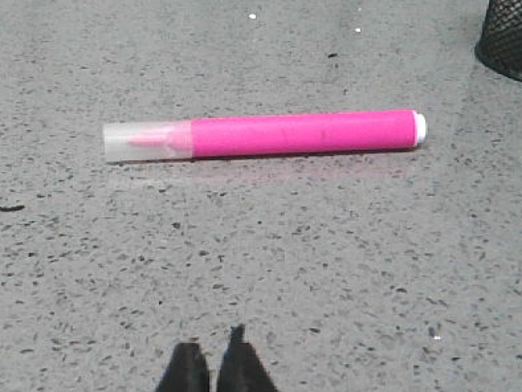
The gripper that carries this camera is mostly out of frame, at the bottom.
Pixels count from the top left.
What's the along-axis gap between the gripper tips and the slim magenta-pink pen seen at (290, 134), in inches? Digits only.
6.2

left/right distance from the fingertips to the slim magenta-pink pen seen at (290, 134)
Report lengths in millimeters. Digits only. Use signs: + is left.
-34

